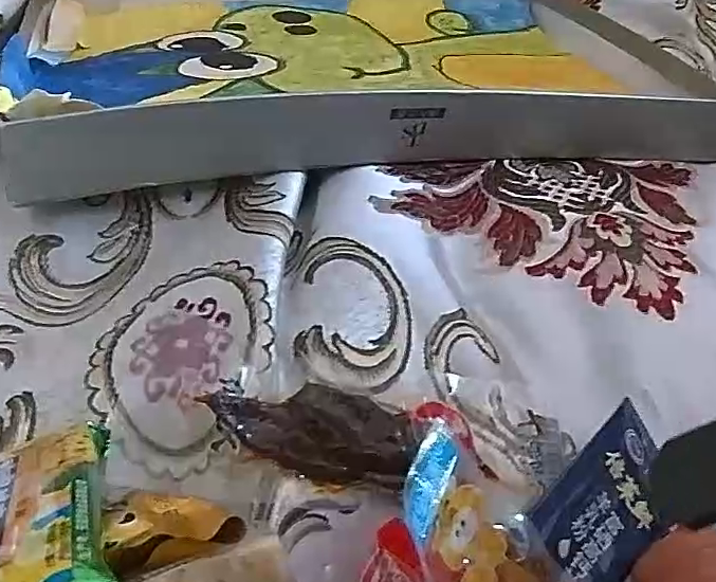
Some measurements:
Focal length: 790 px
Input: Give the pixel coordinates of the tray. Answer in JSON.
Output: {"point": [359, 131]}
